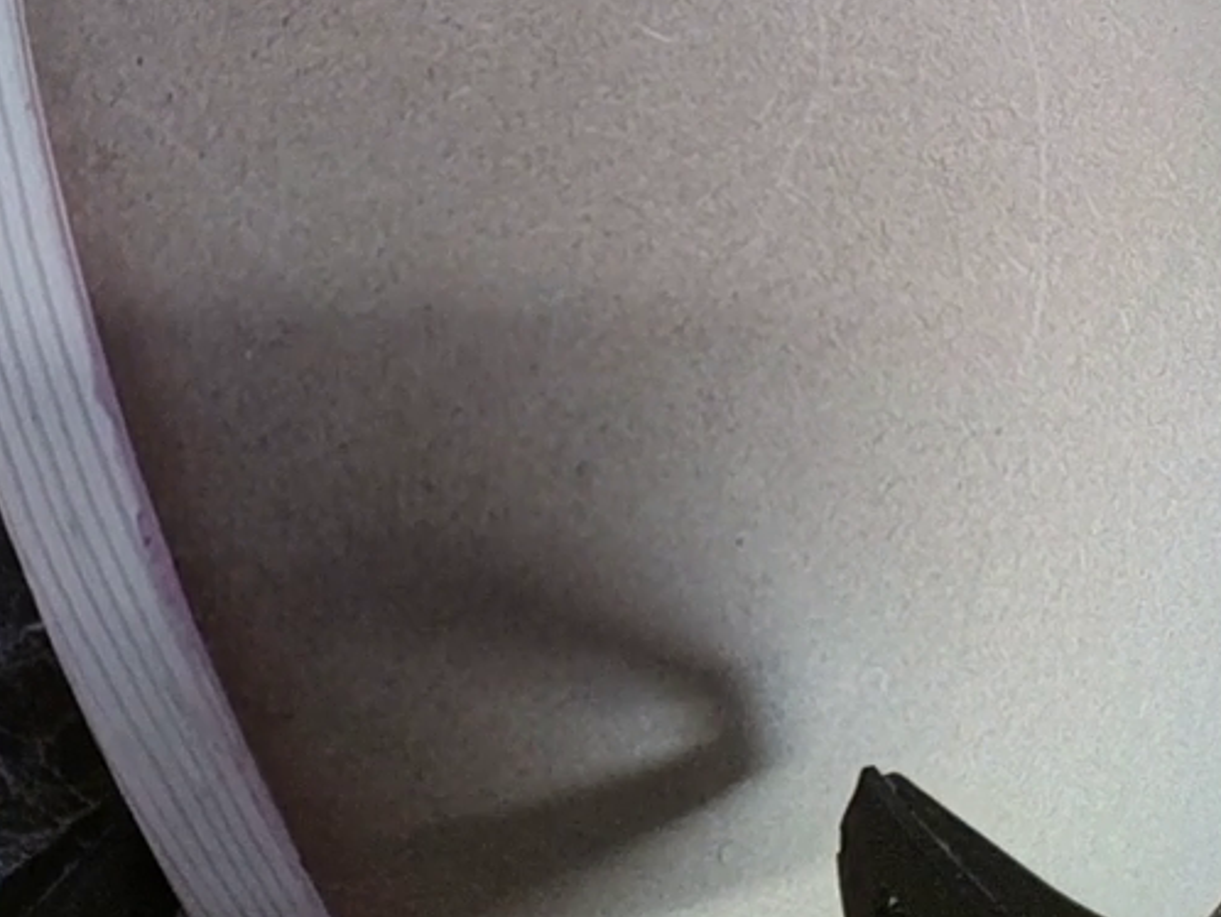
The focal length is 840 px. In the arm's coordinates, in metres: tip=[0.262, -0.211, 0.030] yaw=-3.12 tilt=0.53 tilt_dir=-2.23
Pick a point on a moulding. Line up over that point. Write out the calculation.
Moulding: pixel (23, 418)
Where the gripper would land: (491, 815)
Gap right in the image ≈ -0.052 m
Gap up in the image ≈ 0.053 m
Image right, in the arm's axes = (cos(yaw), sin(yaw)) = (cos(-3.12), sin(-3.12)) = (-1.000, -0.022)
Image up, in the arm's axes = (-sin(yaw), cos(yaw)) = (0.022, -1.000)
Move = gap right × image right + gap up × image up = -0.052 × (-1.000, -0.022) + 0.053 × (0.022, -1.000) = (0.053, -0.052) m
Goal = tip + move = (0.262, -0.211) + (0.053, -0.052) = (0.315, -0.263) m
Length of the move = √(0.053² + (-0.052)²) = 0.074 m
Lined up to begin with (within 0.02 m)? 0.074 ≥ 0.02, so no
